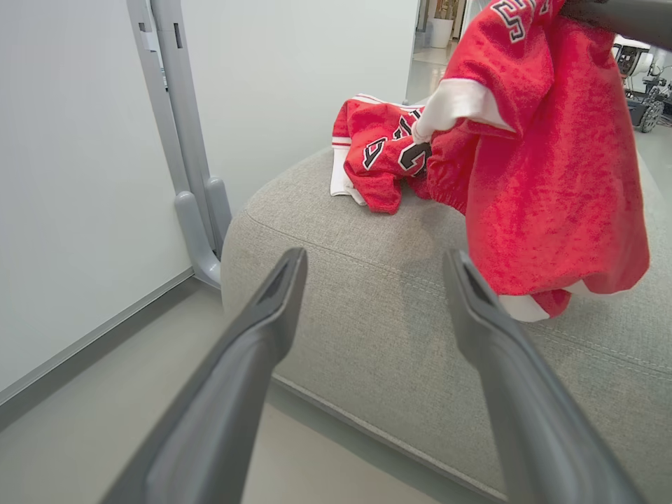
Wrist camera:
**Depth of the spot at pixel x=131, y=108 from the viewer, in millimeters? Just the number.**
511

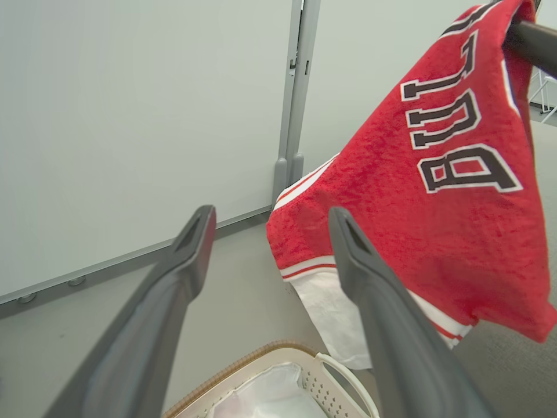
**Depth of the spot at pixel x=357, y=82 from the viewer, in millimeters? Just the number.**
865

